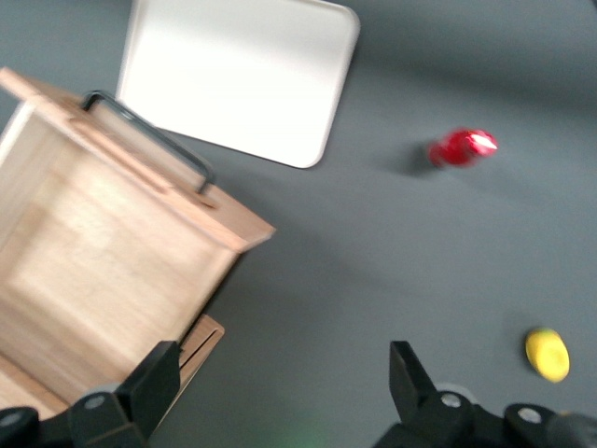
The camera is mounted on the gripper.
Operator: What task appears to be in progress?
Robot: Possibly tabletop object manipulation; the exact task is unclear.
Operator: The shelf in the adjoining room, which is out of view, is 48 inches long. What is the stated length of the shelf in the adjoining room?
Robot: 48 inches.
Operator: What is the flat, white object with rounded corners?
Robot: It appears to be a shallow tray or a flat board.
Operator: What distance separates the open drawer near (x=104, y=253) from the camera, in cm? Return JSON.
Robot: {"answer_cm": 42.1}
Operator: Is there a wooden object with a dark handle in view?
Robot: Yes, there is.
